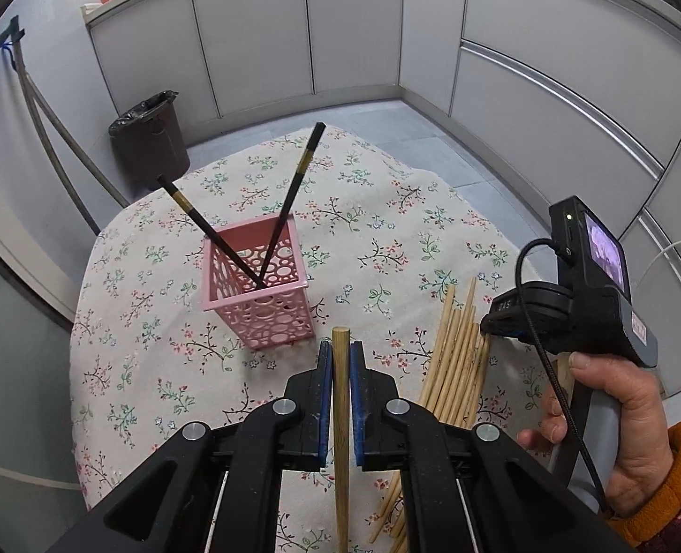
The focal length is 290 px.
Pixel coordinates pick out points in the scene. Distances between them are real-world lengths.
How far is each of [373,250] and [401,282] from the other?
5.4cm

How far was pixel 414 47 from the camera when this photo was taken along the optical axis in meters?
0.88

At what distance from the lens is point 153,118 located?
671 mm

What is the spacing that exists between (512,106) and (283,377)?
0.88m

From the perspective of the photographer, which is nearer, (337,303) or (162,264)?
(337,303)

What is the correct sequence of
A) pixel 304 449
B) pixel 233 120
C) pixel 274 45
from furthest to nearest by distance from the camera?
1. pixel 233 120
2. pixel 274 45
3. pixel 304 449

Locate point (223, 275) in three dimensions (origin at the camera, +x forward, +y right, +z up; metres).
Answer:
(0.235, -0.101, 0.001)

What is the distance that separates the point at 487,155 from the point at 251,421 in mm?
1032

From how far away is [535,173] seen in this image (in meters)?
0.65

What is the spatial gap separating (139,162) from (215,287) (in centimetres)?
92.0

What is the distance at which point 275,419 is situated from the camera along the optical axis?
7.1 cm

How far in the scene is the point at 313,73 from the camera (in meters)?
0.97

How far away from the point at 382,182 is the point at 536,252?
552 millimetres

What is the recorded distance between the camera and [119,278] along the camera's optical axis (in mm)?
325

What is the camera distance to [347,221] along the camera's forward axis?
358 millimetres

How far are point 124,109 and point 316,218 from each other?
42.63 inches

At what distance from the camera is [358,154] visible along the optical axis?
0.44 m

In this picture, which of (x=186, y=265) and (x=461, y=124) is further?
(x=461, y=124)

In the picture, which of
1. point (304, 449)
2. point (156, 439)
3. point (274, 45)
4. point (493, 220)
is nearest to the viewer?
point (304, 449)

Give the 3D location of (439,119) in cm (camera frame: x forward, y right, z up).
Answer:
(99.8, 39.7, 63.6)

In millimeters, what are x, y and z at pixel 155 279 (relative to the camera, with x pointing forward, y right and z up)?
(320, -240, -3)

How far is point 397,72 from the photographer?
3.508 feet

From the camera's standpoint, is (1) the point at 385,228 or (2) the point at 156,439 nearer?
(2) the point at 156,439
